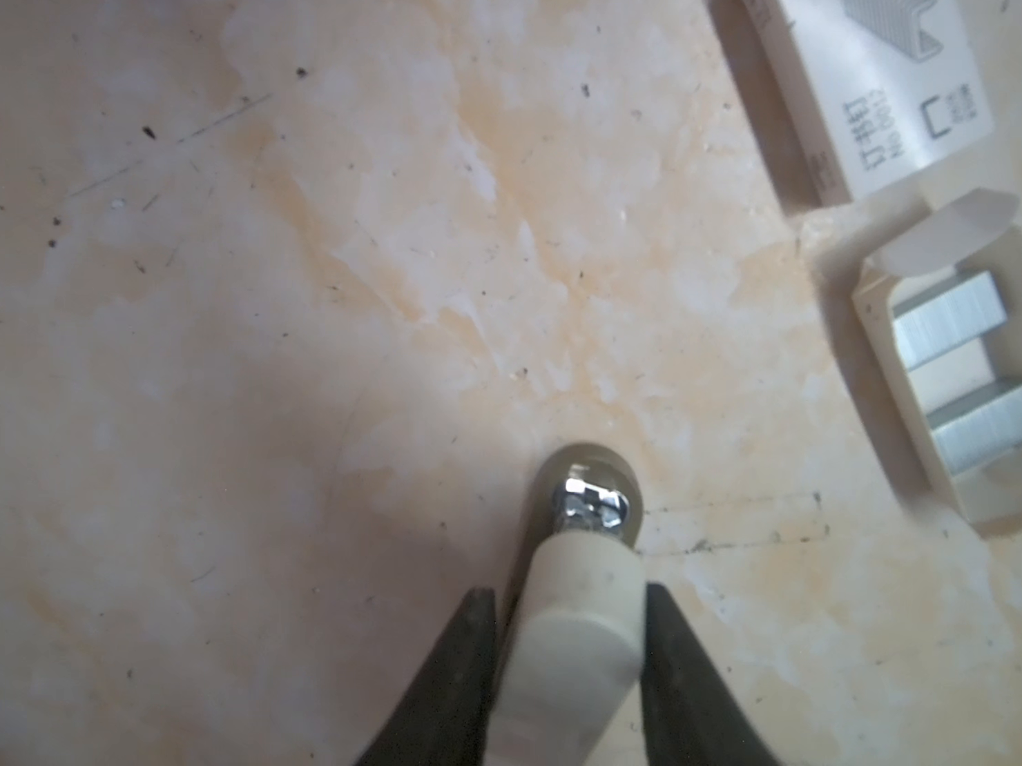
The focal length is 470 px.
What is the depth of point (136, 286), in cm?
11.8
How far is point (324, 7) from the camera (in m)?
0.11
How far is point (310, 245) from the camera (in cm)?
11.5
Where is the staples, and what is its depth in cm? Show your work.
Location: (949, 339)
Opposite edges: (896, 344), (999, 293)
Size in pixels = √((999 − 896)² + (344 − 293)²) = 115 px
True size ≈ 2.5 cm
Depth = focal length × true size ÷ size in pixels = 470 × 2.5 ÷ 115 = 10.2 cm
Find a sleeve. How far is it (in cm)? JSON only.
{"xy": [877, 59], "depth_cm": 9.0}
